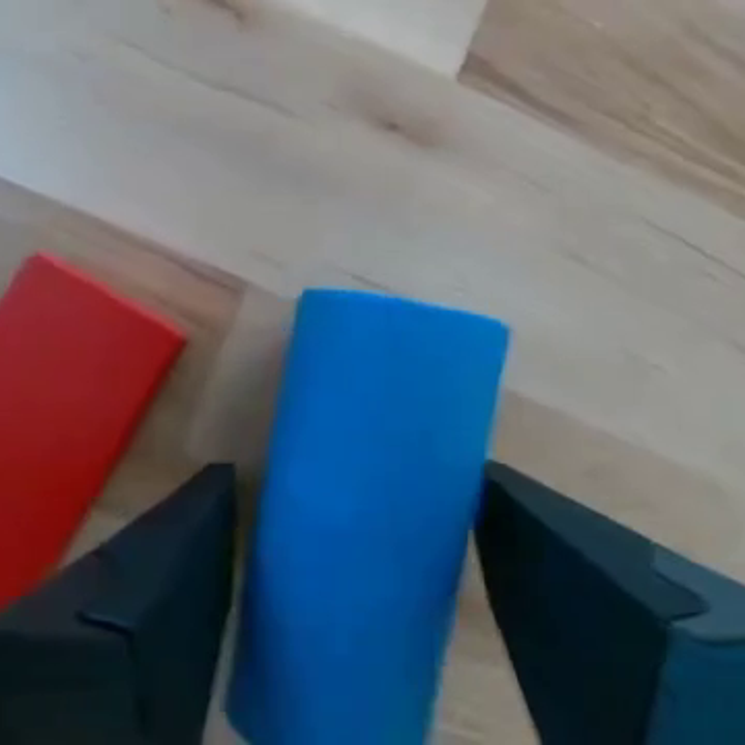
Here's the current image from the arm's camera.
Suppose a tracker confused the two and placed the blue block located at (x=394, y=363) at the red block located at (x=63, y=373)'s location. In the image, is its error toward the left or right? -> left
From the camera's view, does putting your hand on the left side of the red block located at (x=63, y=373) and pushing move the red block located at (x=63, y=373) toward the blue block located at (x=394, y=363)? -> yes
